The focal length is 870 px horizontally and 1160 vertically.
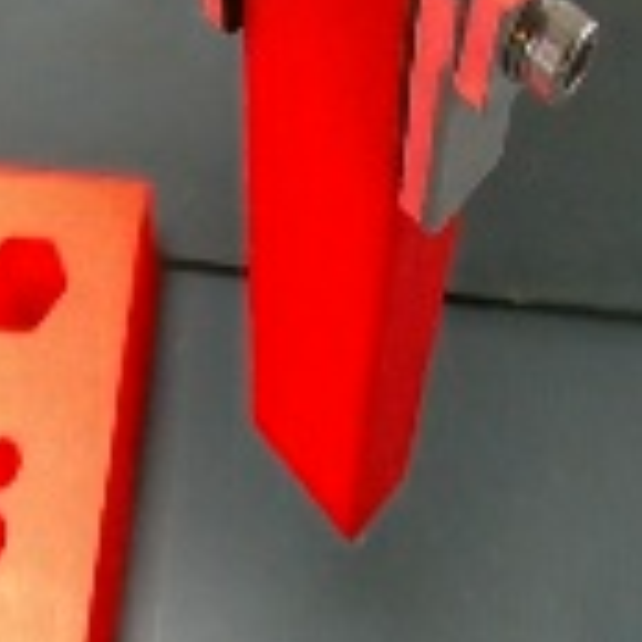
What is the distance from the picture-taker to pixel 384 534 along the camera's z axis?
349 mm

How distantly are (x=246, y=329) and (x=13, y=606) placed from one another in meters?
0.140

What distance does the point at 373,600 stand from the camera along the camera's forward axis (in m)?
0.338

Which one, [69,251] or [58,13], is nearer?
[69,251]

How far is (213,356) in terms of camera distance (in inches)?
14.82

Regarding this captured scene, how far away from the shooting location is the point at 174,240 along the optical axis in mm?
385

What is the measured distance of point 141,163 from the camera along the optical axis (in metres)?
0.378

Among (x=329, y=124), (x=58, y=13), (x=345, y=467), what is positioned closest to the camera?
(x=329, y=124)

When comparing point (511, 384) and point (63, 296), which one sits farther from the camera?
point (511, 384)

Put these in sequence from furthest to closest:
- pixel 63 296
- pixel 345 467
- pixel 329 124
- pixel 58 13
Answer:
pixel 58 13
pixel 63 296
pixel 345 467
pixel 329 124

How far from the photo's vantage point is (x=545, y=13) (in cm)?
11.4

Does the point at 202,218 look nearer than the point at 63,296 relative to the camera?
No

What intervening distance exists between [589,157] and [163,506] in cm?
21.1

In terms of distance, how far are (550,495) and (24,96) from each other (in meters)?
0.258

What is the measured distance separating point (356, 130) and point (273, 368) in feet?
0.263

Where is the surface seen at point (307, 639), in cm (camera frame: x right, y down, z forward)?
(-0.5, 8.9, 33.1)

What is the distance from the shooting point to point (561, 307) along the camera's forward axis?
393 mm

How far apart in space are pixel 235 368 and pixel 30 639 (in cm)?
12.9

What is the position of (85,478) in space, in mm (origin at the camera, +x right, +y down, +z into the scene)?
(-80, 40, 297)

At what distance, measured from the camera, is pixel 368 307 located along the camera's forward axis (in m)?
0.179

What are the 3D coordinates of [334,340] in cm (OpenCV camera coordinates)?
(0.3, 0.3, 19.6)

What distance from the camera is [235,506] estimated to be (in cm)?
35.0
